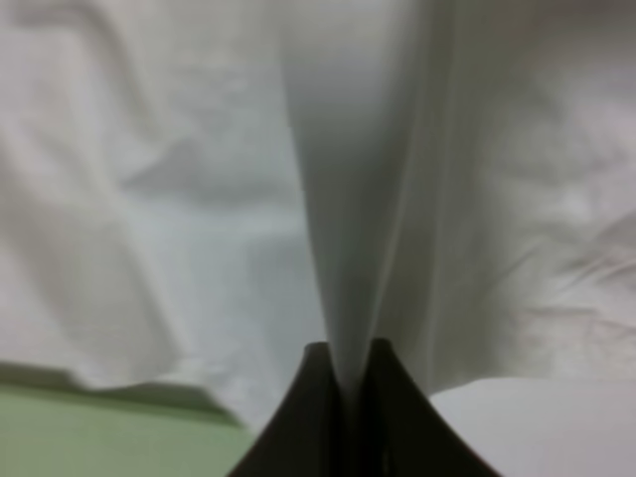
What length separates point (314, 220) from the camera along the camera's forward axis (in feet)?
0.703

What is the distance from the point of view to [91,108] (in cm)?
21.5

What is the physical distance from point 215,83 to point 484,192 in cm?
9.5

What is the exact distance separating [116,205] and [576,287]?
6.53 inches

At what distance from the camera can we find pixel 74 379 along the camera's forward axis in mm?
274

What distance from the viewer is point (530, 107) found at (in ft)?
0.590

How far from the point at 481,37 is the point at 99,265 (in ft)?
0.544

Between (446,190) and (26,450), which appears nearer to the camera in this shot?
(446,190)

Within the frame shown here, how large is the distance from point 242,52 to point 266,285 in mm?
85

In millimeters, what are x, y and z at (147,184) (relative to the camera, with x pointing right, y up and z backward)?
(-62, 19, -223)

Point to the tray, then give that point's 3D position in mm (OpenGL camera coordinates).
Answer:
(99, 432), at (-100, -91, -281)

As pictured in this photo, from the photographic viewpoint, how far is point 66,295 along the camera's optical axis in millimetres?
255

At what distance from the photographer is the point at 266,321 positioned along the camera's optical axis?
23.5cm

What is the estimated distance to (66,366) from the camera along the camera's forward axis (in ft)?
0.891

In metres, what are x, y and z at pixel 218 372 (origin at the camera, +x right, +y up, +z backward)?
(-0.041, -0.057, -0.251)

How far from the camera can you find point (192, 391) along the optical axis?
0.259 metres

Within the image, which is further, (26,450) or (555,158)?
(26,450)

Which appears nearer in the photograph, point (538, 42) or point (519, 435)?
point (538, 42)
